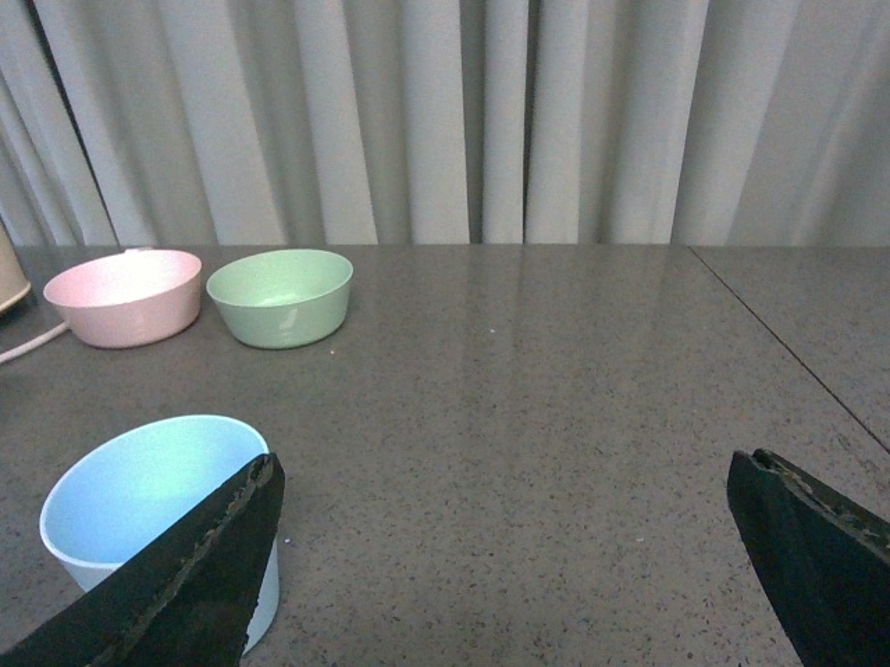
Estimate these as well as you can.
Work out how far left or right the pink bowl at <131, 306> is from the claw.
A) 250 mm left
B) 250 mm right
A
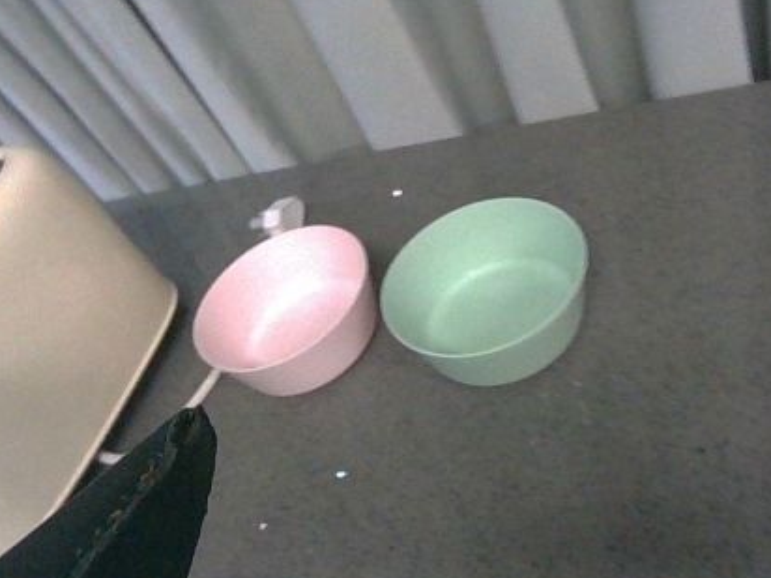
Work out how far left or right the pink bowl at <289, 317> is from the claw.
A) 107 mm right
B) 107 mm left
B
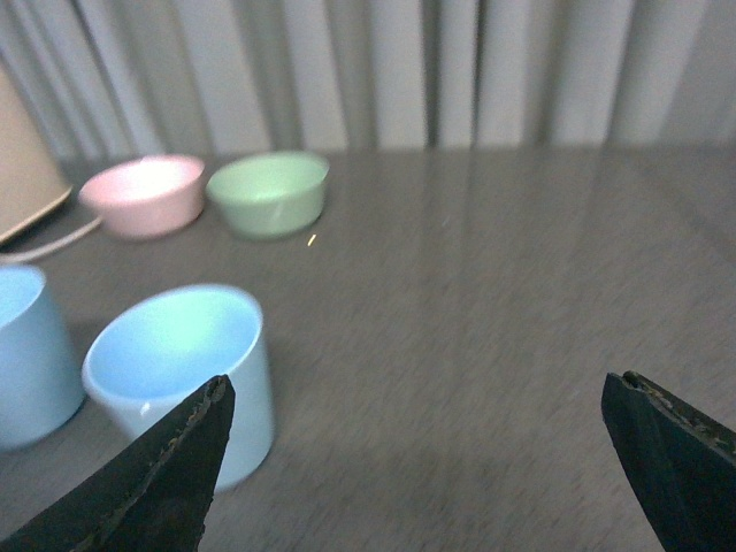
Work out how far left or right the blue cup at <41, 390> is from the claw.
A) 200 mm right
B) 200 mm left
B
